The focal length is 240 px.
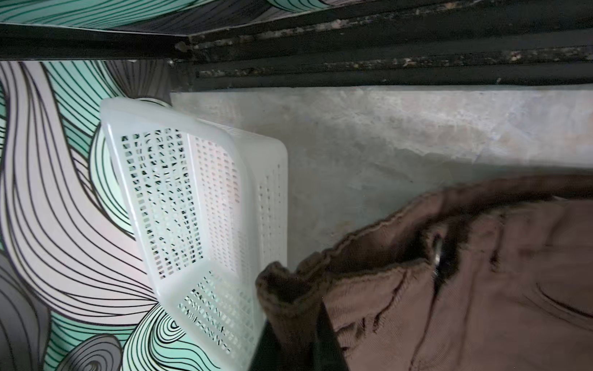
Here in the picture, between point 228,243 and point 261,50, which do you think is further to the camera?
point 228,243

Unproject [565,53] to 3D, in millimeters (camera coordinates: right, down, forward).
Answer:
(182, -84, 161)

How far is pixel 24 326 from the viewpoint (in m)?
0.33

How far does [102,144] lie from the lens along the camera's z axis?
0.35 m

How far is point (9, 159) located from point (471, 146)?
0.48m

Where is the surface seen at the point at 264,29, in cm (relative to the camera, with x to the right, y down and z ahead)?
(-4.1, -18.8, 30.4)

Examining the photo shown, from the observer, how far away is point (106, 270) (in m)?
0.40

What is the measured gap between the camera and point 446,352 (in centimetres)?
17.8

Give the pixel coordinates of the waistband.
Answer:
[288,290]

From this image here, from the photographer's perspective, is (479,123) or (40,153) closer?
(479,123)

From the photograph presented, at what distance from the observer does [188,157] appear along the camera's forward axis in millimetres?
395

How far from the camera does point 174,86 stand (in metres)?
0.39

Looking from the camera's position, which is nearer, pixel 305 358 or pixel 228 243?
pixel 305 358

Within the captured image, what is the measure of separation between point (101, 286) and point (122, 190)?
0.17 metres

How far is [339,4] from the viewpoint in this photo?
0.25 m

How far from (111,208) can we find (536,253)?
49.6cm

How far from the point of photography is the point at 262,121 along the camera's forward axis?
29.7cm

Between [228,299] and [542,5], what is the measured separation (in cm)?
50.4
